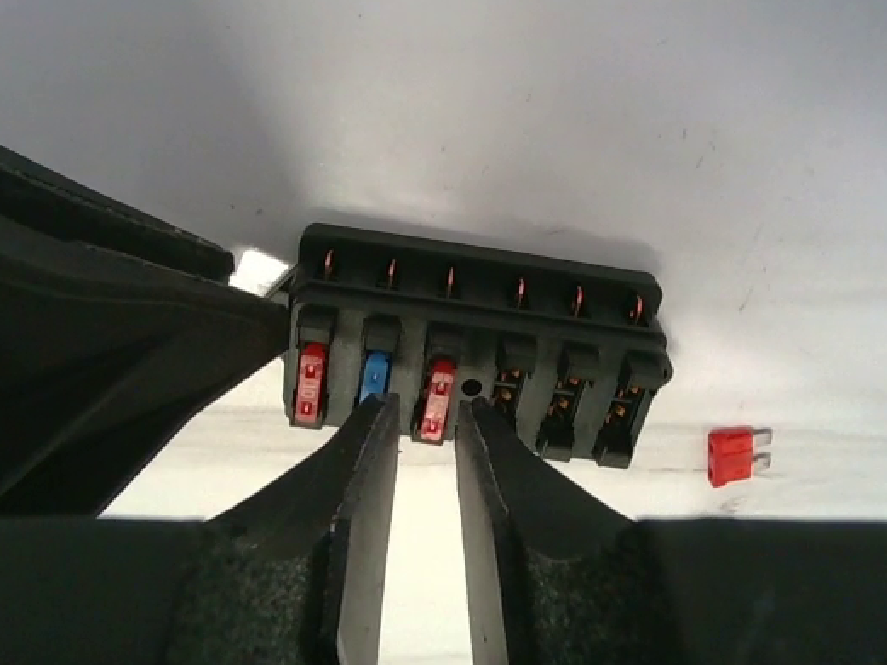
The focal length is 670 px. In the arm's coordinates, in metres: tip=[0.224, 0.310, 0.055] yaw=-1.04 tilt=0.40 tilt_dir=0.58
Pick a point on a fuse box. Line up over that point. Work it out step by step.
Fuse box: at (436, 323)
Spot straight below the gripper: (413, 407)
Gap right in the picture ≈ 0.005 m
Gap up in the picture ≈ 0.018 m
Picture right, in the arm's axes = (cos(yaw), sin(yaw)) = (cos(-1.04), sin(-1.04)) = (0.506, -0.862)
Picture up, in the arm's axes = (-sin(yaw), cos(yaw)) = (0.862, 0.506)
Move = gap right · picture right + gap up · picture up = 0.005 · (0.506, -0.862) + 0.018 · (0.862, 0.506) = (0.018, 0.005) m
Target = tip + move = (0.224, 0.310) + (0.018, 0.005) = (0.242, 0.315) m
Distance to move = √(0.018² + 0.005²) = 0.019 m
Lined up to begin with (within 0.02 m)? 0.019 < 0.02, so yes
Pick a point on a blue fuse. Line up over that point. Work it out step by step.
Blue fuse: at (375, 371)
Spot straight below the gripper: (413, 407)
Gap right in the picture ≈ -0.008 m
Gap up in the picture ≈ 0.010 m
Picture right, in the arm's axes = (cos(yaw), sin(yaw)) = (cos(-1.04), sin(-1.04)) = (0.506, -0.862)
Picture up, in the arm's axes = (-sin(yaw), cos(yaw)) = (0.862, 0.506)
Move = gap right · picture right + gap up · picture up = -0.008 · (0.506, -0.862) + 0.010 · (0.862, 0.506) = (0.005, 0.012) m
Target = tip + move = (0.224, 0.310) + (0.005, 0.012) = (0.229, 0.322) m
Distance to move = √(0.005² + 0.012²) = 0.013 m
Lined up to begin with (within 0.02 m)? 0.013 < 0.02, so yes
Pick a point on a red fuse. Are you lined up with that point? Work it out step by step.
Red fuse: at (315, 354)
Spot straight below the gripper: (413, 407)
Gap right in the picture ≈ -0.020 m
Gap up in the picture ≈ 0.015 m
Picture right, in the arm's axes = (cos(yaw), sin(yaw)) = (cos(-1.04), sin(-1.04)) = (0.506, -0.862)
Picture up, in the arm's axes = (-sin(yaw), cos(yaw)) = (0.862, 0.506)
Move = gap right · picture right + gap up · picture up = -0.020 · (0.506, -0.862) + 0.015 · (0.862, 0.506) = (0.003, 0.025) m
Target = tip + move = (0.224, 0.310) + (0.003, 0.025) = (0.227, 0.335) m
Distance to move = √(0.003² + 0.025²) = 0.025 m
Lined up (within 0.02 m)? 0.025 ≥ 0.02, so no
